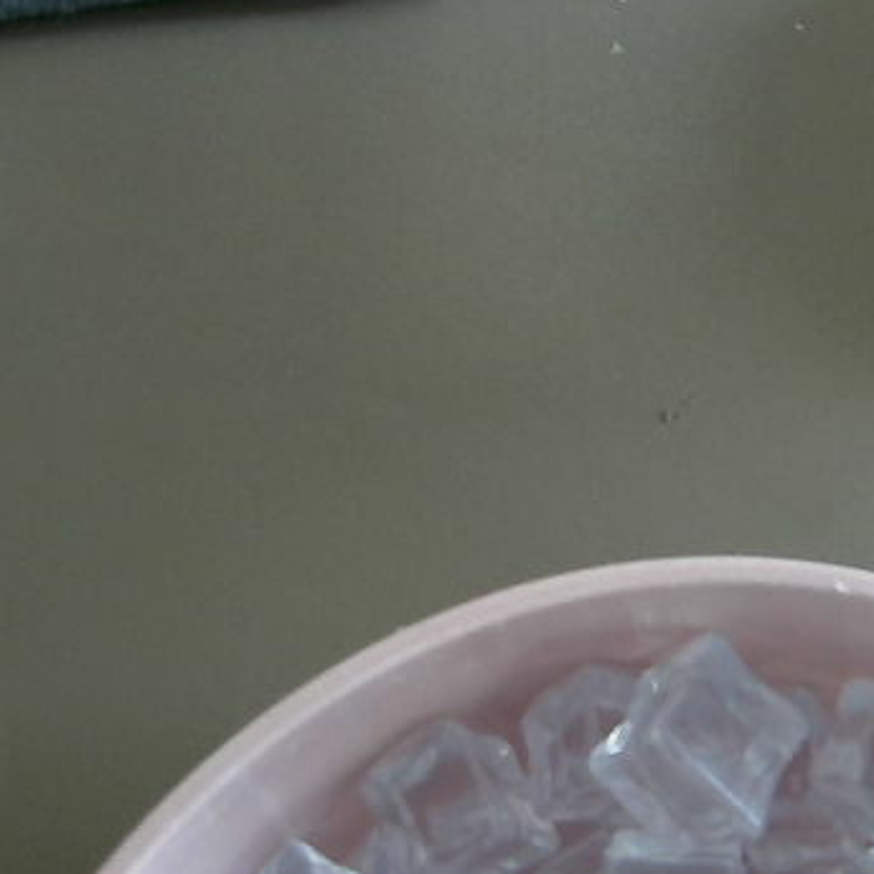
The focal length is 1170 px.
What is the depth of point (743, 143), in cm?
28.0
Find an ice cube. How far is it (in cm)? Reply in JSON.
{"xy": [707, 738], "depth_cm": 17.8}
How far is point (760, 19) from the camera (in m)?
0.287
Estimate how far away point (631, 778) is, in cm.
18.1
